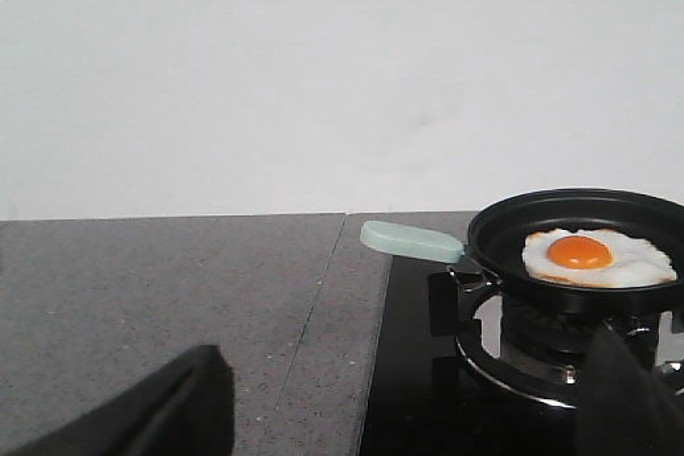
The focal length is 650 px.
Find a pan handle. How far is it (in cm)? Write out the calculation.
Pixel: (388, 238)
Endpoints: (361, 233), (463, 250)
Apparent size = sqrt((463 - 361)^2 + (250 - 233)^2) = 103 px
True size ≈ 6.4 cm
Depth = focal length * true size / apparent size = 650 * 6.4 / 103 = 40.4 cm
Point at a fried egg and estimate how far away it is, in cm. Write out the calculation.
Pixel: (605, 258)
Endpoints: (523, 258), (668, 258)
Apparent size = 668 - 523 = 145 px
True size ≈ 9.6 cm
Depth = focal length * true size / apparent size = 650 * 9.6 / 145 = 43.0 cm
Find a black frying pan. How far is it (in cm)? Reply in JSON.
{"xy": [674, 226], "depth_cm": 47.7}
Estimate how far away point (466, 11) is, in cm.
64.3
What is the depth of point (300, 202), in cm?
74.0
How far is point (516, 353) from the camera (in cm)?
44.7
